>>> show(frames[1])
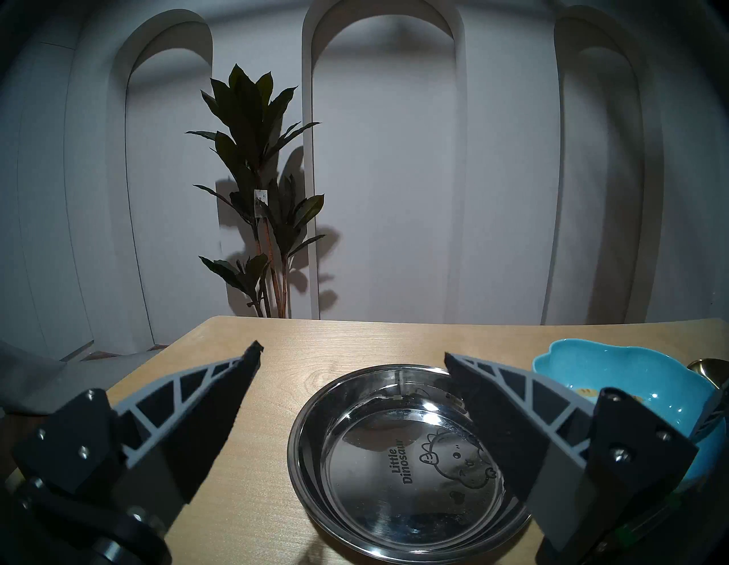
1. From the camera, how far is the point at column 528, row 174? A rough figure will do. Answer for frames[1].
about 1.3 m
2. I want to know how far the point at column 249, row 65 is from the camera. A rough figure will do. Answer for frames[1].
about 1.2 m
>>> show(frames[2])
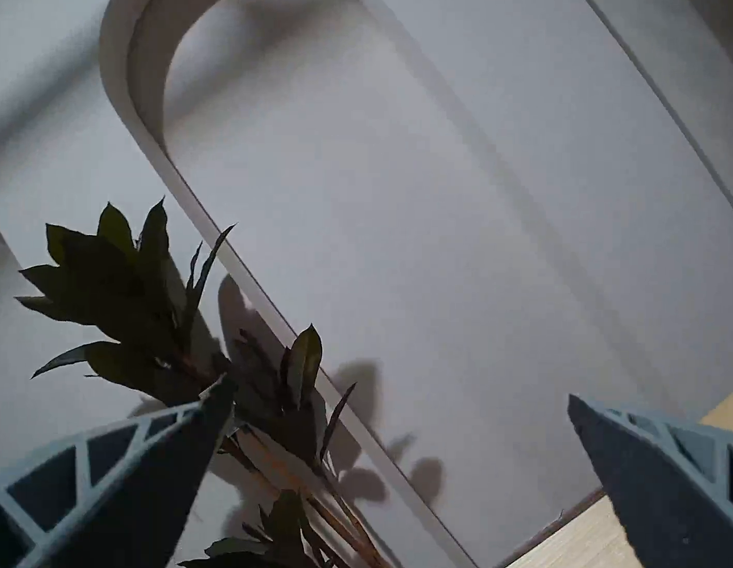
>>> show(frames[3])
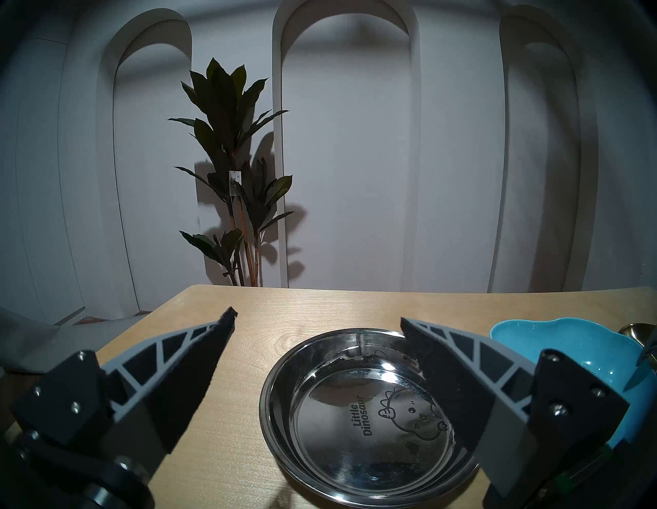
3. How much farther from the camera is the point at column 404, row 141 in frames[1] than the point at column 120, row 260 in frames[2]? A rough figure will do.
0.3 m
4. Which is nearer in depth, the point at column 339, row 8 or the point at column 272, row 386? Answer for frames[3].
the point at column 272, row 386
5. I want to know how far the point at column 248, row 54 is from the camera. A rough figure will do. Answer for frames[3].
about 1.2 m
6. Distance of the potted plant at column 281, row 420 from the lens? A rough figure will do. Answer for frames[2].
about 1.3 m
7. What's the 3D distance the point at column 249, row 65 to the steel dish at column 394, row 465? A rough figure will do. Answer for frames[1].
about 1.7 m
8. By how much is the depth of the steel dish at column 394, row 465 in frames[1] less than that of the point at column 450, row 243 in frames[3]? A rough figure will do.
1.2 m
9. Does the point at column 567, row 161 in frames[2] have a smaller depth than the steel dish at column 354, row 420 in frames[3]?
no
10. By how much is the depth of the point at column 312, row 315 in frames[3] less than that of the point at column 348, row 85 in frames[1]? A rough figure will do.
1.0 m
